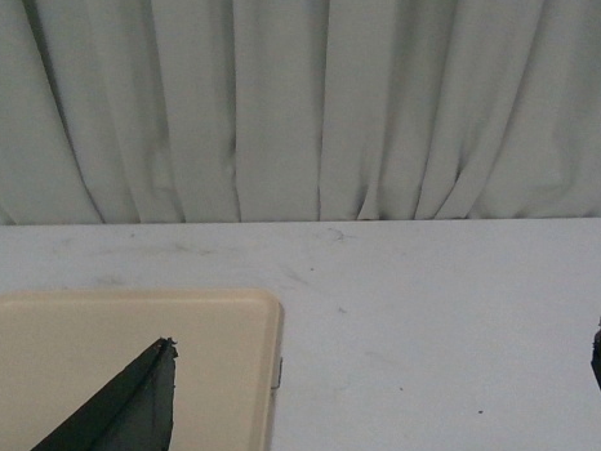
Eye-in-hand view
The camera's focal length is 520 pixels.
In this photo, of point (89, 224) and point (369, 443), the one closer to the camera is point (369, 443).
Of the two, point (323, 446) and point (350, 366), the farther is point (350, 366).
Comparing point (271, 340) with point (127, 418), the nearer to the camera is point (127, 418).
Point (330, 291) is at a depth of 0.535 m.
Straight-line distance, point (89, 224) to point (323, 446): 0.442 m.
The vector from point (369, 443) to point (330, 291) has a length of 0.184 m.
